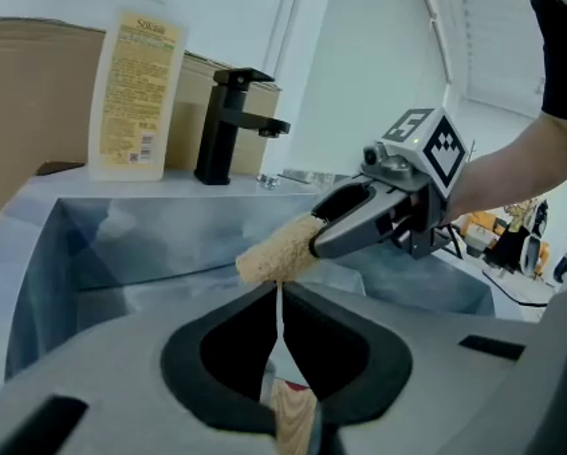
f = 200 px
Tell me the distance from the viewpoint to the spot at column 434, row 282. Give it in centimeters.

27.4

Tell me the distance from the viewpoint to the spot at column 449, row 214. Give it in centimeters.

19.5

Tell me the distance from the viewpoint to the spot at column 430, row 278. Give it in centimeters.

27.6

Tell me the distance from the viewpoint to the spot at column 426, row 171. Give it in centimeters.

15.6

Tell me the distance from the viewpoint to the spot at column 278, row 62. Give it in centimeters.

35.8

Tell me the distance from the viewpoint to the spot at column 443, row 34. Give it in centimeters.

124.3

